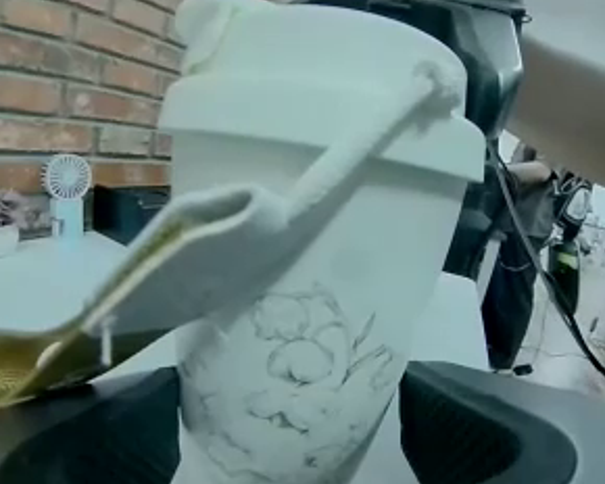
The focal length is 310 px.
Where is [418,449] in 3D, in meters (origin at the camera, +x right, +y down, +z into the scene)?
(0.032, 0.058, 0.077)

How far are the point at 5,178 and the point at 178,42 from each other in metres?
0.403

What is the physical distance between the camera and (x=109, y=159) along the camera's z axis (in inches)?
18.63

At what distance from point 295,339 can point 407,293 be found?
0.025 m

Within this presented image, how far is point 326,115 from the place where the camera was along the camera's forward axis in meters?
0.048

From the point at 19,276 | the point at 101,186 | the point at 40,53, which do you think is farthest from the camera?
the point at 101,186

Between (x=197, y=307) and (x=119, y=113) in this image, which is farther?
(x=119, y=113)

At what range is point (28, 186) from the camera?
0.361 meters

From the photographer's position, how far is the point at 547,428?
0.156ft

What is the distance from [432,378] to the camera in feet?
0.240

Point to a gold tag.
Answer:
(23, 364)

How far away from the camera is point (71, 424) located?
4.7cm

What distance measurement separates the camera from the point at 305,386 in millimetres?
66

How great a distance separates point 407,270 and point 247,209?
35mm

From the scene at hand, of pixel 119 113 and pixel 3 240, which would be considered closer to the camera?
pixel 3 240

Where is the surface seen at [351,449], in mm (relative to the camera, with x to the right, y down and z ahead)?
(15, 64, 88)

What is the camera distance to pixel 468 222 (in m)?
1.121

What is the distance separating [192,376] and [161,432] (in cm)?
1.9
